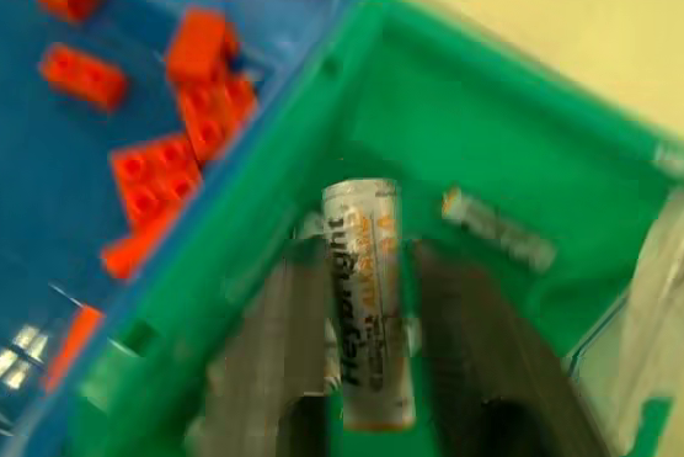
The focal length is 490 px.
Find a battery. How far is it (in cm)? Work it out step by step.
Location: (367, 299)
Edges: (357, 180), (379, 430)
Size in the image = sqrt((379 - 357)^2 + (430 - 180)^2) = 251 px
Physical size: about 4.9 cm
Distance from the camera = focal length * physical size / size in the image = 490 * 4.9 / 251 = 9.6 cm
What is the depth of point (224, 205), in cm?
12.8
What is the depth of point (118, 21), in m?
0.233
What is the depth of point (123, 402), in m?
0.113
